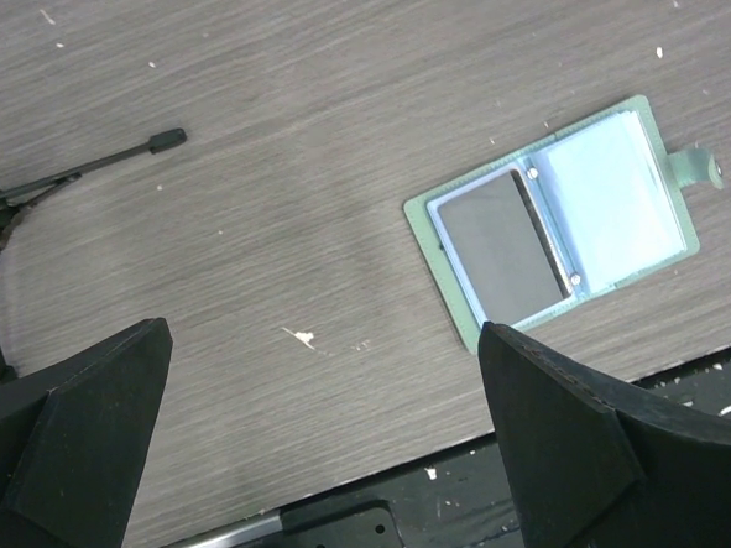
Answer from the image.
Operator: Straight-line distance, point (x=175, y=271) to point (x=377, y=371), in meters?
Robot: 0.141 meters
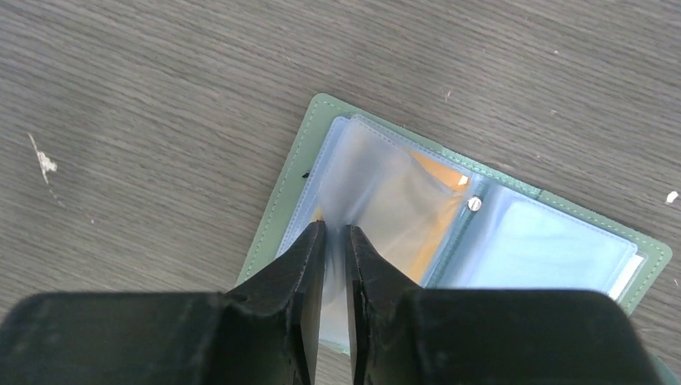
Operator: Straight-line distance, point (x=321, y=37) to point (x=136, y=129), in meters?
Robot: 0.092 meters
